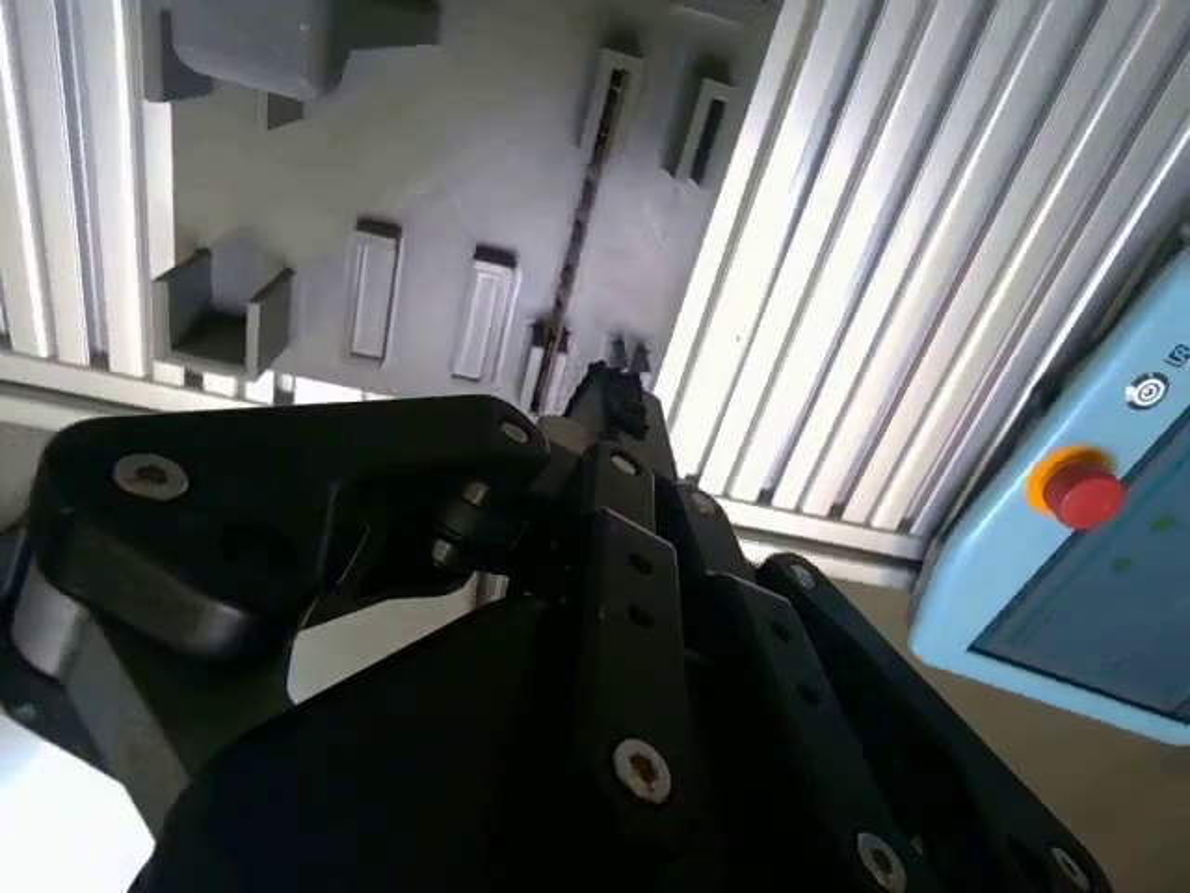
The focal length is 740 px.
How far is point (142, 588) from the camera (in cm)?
6.4
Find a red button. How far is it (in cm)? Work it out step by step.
Position in the image: (1084, 493)
Edges: (1059, 471), (1108, 520)
Apparent size = √((1108 − 1059)² + (520 − 471)²) = 69 px
Real size ≈ 2.9 cm
Depth = focal length × real size / apparent size = 740 × 2.9 / 69 = 31.1 cm
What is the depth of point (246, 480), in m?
0.078
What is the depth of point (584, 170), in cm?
28.4
